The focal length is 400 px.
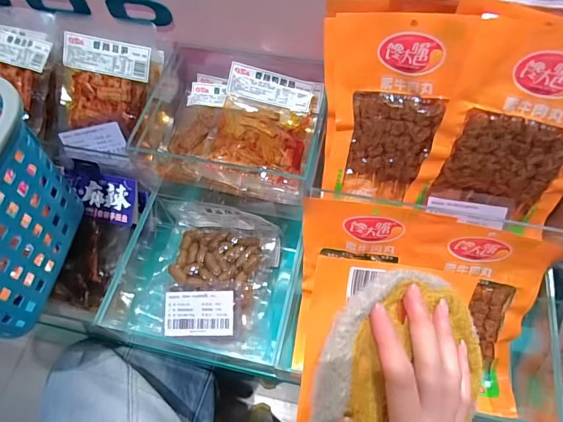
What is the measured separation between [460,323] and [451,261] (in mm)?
190

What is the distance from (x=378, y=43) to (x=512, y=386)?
0.43 meters

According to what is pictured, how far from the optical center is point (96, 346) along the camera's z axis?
1.843 ft

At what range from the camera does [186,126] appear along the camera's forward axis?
1.735 ft

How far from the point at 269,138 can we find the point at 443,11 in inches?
9.04

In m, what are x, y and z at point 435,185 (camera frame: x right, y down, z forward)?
(0.177, -0.029, 0.458)

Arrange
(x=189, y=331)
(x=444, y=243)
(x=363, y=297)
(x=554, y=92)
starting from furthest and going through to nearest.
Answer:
(x=189, y=331) → (x=444, y=243) → (x=554, y=92) → (x=363, y=297)

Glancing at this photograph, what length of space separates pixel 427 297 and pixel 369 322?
0.179ft

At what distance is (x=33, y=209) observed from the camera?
0.40 meters

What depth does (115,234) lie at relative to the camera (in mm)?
518

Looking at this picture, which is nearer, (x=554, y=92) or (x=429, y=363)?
(x=429, y=363)

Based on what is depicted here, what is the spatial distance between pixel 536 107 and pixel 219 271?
1.305 ft

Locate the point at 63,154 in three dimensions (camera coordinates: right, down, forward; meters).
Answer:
(-0.281, -0.074, 0.518)

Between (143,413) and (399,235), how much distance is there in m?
0.37

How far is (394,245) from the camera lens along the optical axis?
18.31 inches

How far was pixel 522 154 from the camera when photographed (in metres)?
0.41

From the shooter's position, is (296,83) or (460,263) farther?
(296,83)

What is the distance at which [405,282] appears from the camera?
25.2 centimetres

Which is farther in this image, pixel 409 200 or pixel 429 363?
pixel 409 200

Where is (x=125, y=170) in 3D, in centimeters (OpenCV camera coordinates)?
(-19.8, -5.1, 51.0)

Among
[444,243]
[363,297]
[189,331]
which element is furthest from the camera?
[189,331]

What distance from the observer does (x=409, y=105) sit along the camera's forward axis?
1.433 ft

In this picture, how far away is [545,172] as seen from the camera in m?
0.42
